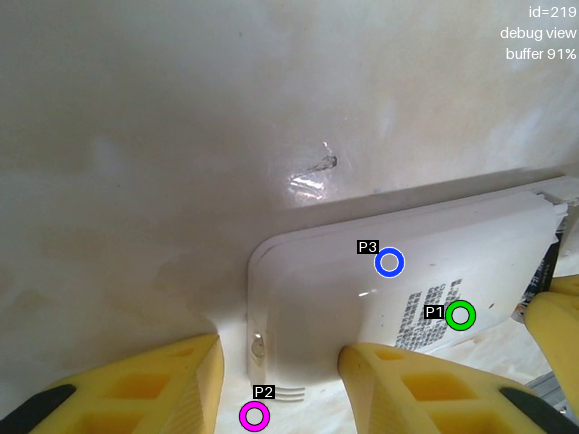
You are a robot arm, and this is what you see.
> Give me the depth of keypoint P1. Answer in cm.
Close to 10.5 cm.
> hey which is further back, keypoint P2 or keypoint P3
Keypoint P2 is further away.
